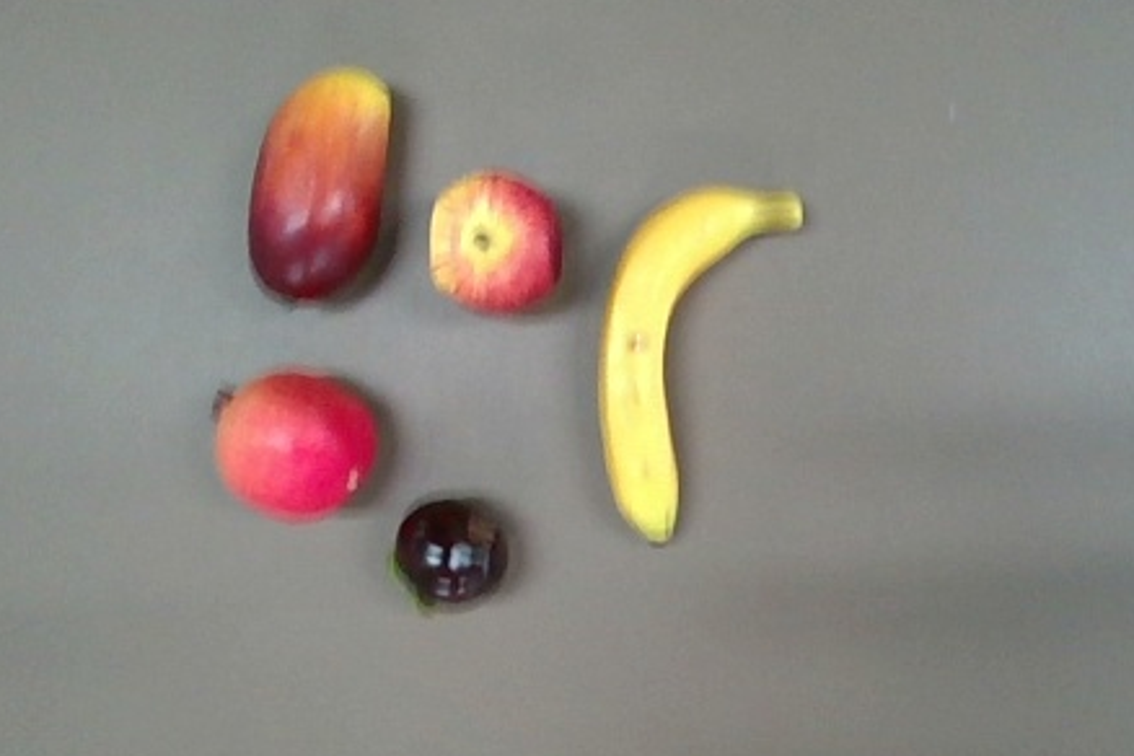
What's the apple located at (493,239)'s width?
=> Close to 6.3cm.
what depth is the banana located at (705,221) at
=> It's about 50.7cm away.
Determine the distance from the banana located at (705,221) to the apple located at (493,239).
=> Roughly 10.8cm in a straight line.
